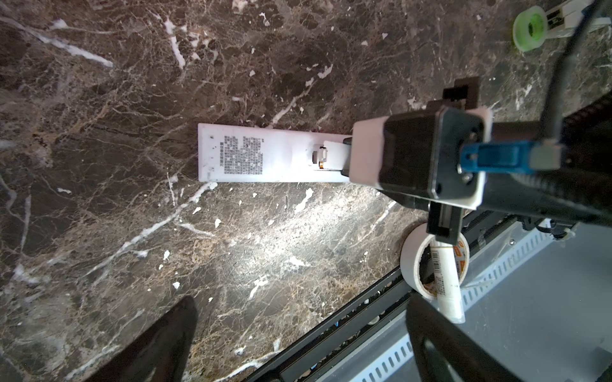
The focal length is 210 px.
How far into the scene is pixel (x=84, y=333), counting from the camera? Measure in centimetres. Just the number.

19.7

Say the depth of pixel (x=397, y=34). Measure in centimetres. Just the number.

25.4

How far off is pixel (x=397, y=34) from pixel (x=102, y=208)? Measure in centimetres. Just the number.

35.3

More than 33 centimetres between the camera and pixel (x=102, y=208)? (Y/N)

N

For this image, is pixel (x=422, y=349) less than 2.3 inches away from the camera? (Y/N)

N

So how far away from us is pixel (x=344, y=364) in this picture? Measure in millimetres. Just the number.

278

